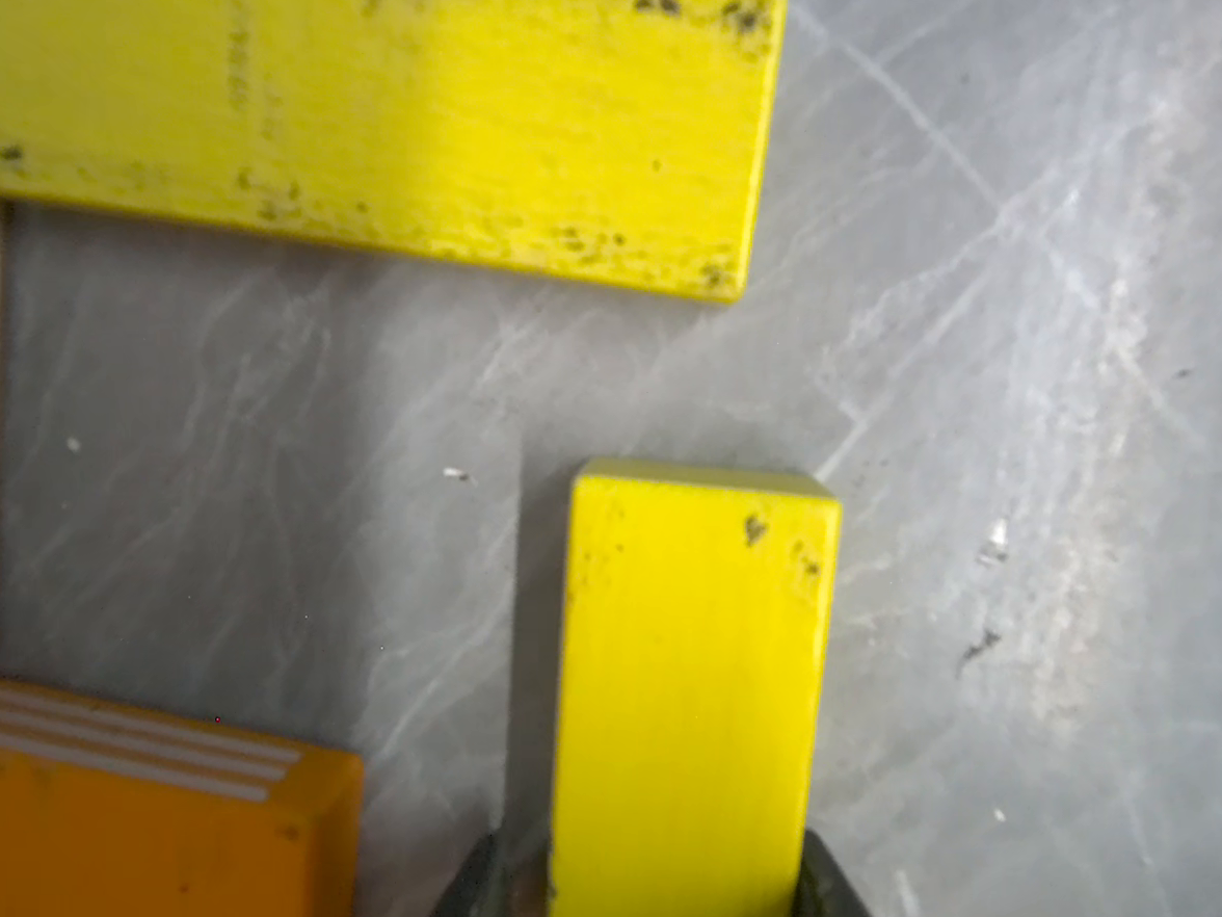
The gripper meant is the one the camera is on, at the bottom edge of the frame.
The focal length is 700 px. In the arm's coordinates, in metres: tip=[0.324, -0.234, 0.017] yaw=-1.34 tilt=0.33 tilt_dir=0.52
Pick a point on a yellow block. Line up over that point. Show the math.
Yellow block: at (690, 728)
Spot straight below the gripper: (650, 872)
Offset right in the image ≈ 0.005 m
Offset up in the image ≈ 0.027 m
Image right, in the arm's axes = (cos(yaw), sin(yaw)) = (cos(-1.34), sin(-1.34)) = (0.229, -0.973)
Image up, in the arm's axes = (-sin(yaw), cos(yaw)) = (0.973, 0.229)
Move = offset right * image right + offset up * image up = 0.005 * (0.229, -0.973) + 0.027 * (0.973, 0.229) = (0.027, 0.001) m
New position = tip + move = (0.324, -0.234) + (0.027, 0.001) = (0.351, -0.233) m
Length of the move = sqrt(0.027^2 + 0.001^2) = 0.027 m
Lined up before moving (within 0.02 m)? 0.027 >= 0.02, so no
